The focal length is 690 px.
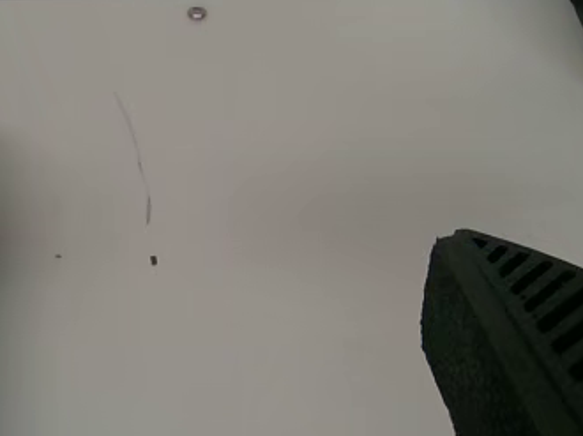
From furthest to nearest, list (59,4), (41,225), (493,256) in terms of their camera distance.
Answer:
(59,4)
(41,225)
(493,256)

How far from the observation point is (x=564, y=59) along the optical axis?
554 mm

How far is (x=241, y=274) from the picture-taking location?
0.42 metres

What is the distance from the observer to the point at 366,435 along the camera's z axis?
391mm

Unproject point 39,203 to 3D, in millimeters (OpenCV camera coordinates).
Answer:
(-159, -9, 422)

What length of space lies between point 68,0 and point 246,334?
0.29 metres

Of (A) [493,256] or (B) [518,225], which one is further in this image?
(B) [518,225]

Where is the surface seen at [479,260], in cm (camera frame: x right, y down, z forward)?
(2.8, 0.6, 10.8)

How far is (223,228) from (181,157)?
0.194 ft

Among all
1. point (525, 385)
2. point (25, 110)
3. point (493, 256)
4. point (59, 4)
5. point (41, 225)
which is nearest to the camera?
point (525, 385)

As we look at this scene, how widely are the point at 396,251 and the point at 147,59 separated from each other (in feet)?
0.73

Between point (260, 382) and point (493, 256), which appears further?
point (260, 382)

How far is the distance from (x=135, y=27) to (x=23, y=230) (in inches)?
7.13

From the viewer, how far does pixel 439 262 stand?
11.3cm

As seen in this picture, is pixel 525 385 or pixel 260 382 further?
pixel 260 382

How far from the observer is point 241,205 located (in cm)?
44.6

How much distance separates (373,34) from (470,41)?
77mm

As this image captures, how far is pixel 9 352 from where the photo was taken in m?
0.38

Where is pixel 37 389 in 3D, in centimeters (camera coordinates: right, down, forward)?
(-14.0, 9.4, 37.0)

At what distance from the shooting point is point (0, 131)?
0.44 m

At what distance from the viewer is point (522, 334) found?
9.2cm

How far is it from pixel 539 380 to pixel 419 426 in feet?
1.08

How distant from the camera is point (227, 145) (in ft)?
1.53
